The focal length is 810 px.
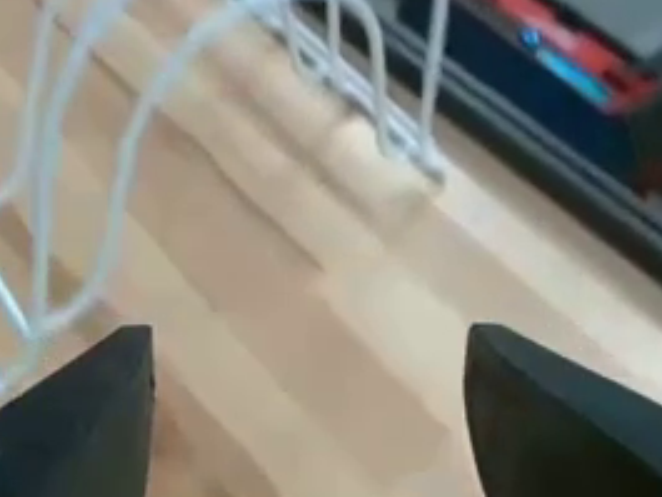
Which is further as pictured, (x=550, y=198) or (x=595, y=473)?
(x=550, y=198)

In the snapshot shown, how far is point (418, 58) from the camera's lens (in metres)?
0.47

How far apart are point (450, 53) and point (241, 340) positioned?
45.10 inches

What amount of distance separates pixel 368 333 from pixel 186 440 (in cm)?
9.4

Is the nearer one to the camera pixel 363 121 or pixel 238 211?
pixel 238 211

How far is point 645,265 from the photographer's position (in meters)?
0.41

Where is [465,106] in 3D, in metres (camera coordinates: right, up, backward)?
(0.072, 0.078, -0.450)

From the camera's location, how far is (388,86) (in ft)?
1.57

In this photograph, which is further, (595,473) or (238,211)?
(238,211)

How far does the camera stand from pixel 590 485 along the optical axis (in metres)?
0.08

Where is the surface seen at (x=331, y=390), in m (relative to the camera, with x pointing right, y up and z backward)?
(-0.001, -0.059, -0.344)

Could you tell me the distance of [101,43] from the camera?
1.541 feet

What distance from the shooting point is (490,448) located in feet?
0.33

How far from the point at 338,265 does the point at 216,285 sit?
5.9cm

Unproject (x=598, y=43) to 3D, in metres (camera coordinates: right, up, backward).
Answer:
(0.419, 0.325, -1.317)

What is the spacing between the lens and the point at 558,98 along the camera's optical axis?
1.27 metres

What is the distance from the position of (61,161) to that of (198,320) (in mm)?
121

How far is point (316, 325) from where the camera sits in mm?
364

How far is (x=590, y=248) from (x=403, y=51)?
0.15m

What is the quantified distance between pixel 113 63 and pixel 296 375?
0.739 ft

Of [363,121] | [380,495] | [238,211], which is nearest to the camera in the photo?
[380,495]

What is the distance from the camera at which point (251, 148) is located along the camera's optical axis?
1.412 ft

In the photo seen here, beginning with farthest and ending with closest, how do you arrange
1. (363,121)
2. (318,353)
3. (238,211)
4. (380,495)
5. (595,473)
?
(363,121), (238,211), (318,353), (380,495), (595,473)
